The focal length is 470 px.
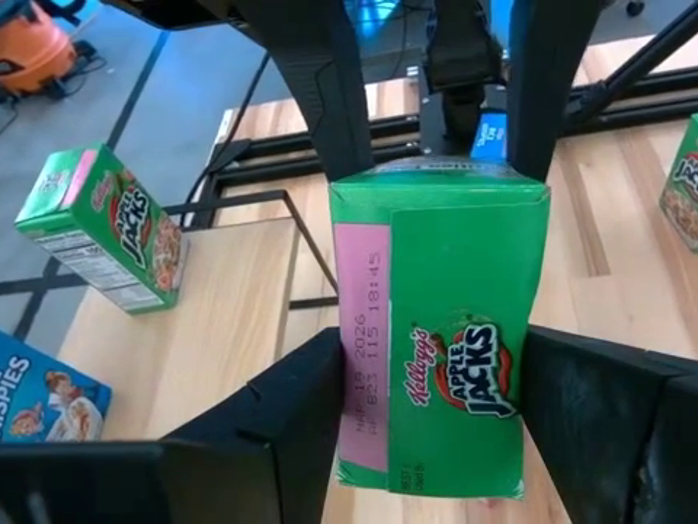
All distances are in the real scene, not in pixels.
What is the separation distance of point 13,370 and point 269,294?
0.559 ft

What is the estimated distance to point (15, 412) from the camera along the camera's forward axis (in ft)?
0.959

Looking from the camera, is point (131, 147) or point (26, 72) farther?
point (26, 72)

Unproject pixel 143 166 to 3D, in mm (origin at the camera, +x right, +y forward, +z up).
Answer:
(-954, 2264, 444)

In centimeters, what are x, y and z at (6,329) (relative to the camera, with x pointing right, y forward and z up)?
(-131.3, 188.9, -26.1)

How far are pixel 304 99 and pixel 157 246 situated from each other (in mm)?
312

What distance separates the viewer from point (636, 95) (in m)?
0.594

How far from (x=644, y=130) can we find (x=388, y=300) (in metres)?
0.625

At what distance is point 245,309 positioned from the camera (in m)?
0.385

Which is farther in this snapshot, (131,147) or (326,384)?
(131,147)

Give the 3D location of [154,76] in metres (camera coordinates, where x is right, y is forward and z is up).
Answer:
(-1.091, 2.739, 1.048)

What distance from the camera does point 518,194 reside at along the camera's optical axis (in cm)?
8.6

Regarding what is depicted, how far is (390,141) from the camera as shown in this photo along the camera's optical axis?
0.662 meters

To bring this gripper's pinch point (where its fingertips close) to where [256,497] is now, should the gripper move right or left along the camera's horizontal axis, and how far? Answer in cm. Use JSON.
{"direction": "left", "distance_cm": 2.8}

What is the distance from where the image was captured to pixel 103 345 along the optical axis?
1.318 ft

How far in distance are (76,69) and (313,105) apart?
3426 mm

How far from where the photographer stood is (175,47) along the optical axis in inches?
113.69

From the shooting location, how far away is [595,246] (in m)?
0.493

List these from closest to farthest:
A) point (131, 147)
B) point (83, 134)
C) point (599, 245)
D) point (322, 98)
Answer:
point (322, 98) < point (599, 245) < point (131, 147) < point (83, 134)

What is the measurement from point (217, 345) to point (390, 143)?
0.400m

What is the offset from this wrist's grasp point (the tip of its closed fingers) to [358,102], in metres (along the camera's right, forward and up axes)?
(-0.015, 0.012, 0.061)

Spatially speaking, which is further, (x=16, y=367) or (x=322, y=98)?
(x=16, y=367)

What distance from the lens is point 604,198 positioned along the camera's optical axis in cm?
52.7

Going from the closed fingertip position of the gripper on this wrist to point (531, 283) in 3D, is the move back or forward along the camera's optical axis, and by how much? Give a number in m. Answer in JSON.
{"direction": "back", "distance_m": 0.019}

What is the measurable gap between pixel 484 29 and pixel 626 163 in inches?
9.37

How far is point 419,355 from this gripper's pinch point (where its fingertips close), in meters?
0.014

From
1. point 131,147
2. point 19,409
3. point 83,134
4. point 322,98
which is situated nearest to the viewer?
point 322,98
